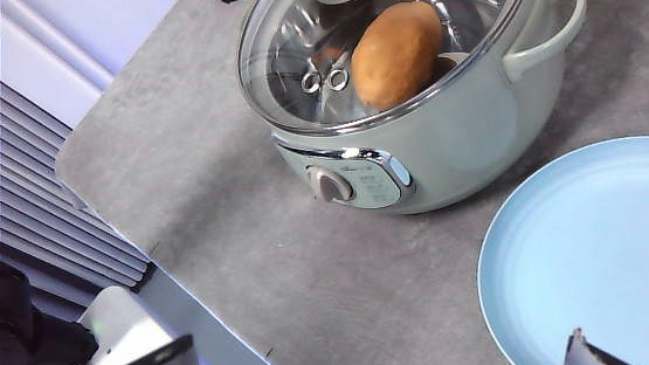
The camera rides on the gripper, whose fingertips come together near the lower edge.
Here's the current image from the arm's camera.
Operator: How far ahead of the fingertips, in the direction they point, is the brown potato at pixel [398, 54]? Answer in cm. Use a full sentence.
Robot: Measured along the approach axis, the fingertips are short of the brown potato at pixel [398, 54] by 32.5 centimeters.
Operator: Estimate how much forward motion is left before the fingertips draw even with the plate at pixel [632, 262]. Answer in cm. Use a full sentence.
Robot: The forward offset of the plate at pixel [632, 262] from the gripper's fingertips along the gripper's axis is 22.1 centimeters.
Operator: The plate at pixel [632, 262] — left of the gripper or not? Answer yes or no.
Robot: no
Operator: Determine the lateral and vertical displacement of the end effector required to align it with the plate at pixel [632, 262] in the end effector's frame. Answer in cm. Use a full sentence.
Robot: The alignment correction needed for the plate at pixel [632, 262] in the gripper's frame is 17.2 centimeters to the right and 7.0 centimeters down.
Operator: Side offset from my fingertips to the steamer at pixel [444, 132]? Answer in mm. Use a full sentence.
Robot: Laterally, the steamer at pixel [444, 132] lies away from the gripper tips by 42 millimeters to the right.
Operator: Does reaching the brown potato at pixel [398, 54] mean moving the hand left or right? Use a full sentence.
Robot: Compared with the jaws, the brown potato at pixel [398, 54] is off to the right.
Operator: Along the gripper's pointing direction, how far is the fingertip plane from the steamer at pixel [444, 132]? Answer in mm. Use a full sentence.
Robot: For the fingertips to be even with the steamer at pixel [444, 132], the arm must advance 244 millimeters.
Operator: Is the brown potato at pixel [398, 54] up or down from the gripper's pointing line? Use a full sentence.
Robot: For pointing at the brown potato at pixel [398, 54], the required vertical shift in the end effector's frame is up.
